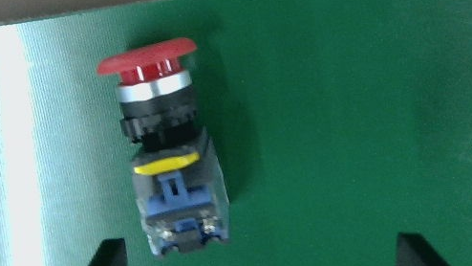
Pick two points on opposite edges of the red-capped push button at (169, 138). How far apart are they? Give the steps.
Real size: about 8.1 cm
Opposite edges: (144, 47), (199, 248)
Size in pixels = sqrt((199 - 144)^2 + (248 - 47)^2) = 208 px
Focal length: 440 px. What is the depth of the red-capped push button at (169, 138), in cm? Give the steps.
Distance = focal length * real size / size in pixels = 440 * 8.1 / 208 = 17.1 cm
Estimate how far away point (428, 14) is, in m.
0.192
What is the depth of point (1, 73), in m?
0.193
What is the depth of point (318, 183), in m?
0.197
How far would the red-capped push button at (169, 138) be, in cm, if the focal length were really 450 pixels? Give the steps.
Distance = focal length * real size / size in pixels = 450 * 8.1 / 208 = 17.5 cm
